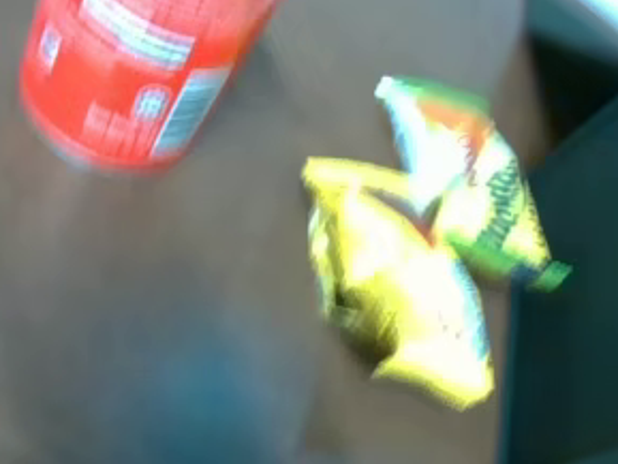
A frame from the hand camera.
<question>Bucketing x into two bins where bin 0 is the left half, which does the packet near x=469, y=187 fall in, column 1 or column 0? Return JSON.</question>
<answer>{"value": "column 1"}</answer>
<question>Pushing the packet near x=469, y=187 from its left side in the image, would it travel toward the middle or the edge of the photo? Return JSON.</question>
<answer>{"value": "the edge"}</answer>
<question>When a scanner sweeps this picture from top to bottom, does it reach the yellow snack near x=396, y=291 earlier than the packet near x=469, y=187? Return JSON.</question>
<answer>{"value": "no"}</answer>
